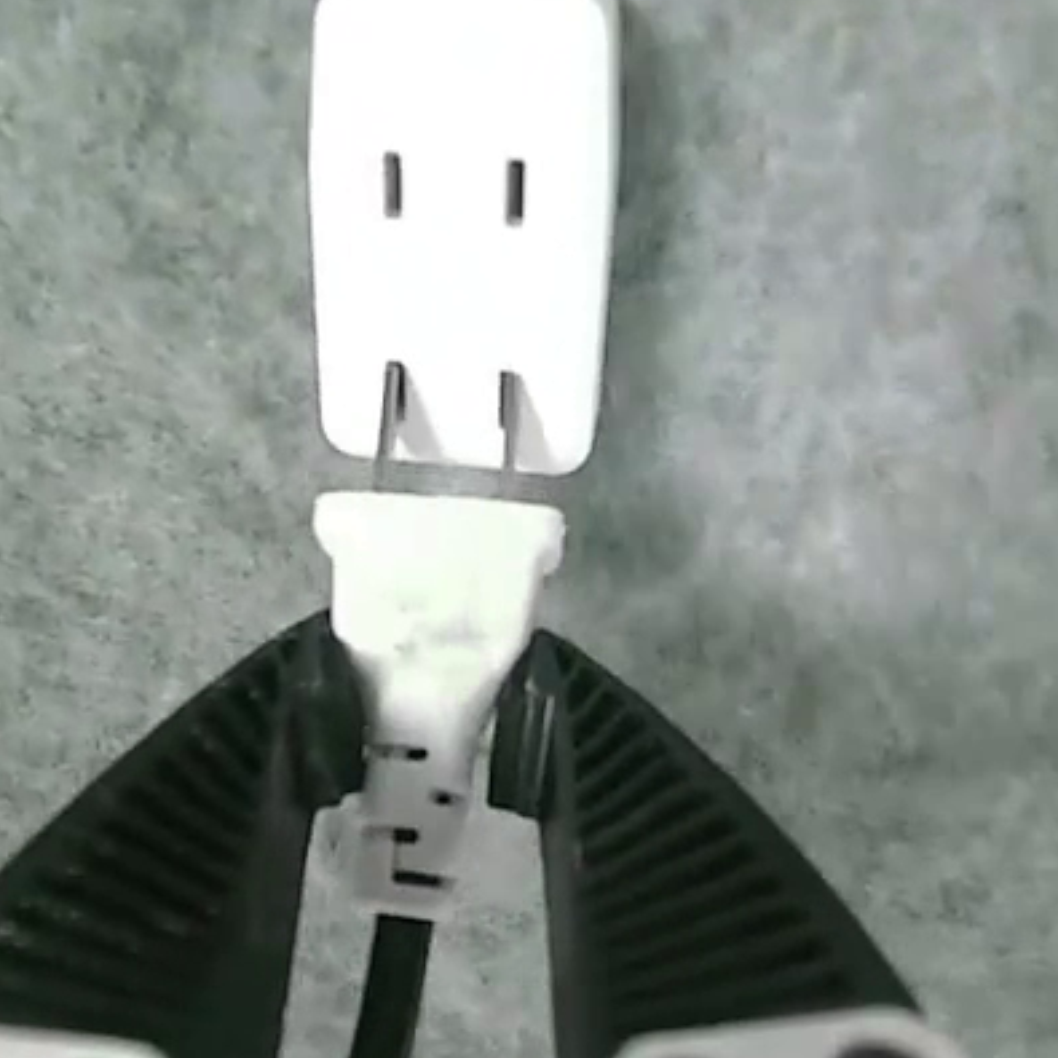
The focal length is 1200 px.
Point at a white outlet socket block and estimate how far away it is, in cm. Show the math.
Position in the image: (464, 62)
Endpoints: (309, 173), (614, 183)
Size in pixels = √((614 - 309)² + (183 - 173)²) = 305 px
True size ≈ 3.1 cm
Distance from the camera = focal length × true size / size in pixels = 1200 × 3.1 / 305 = 12.2 cm
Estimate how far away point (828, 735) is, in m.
0.164
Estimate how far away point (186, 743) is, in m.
0.103
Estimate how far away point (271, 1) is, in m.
0.131
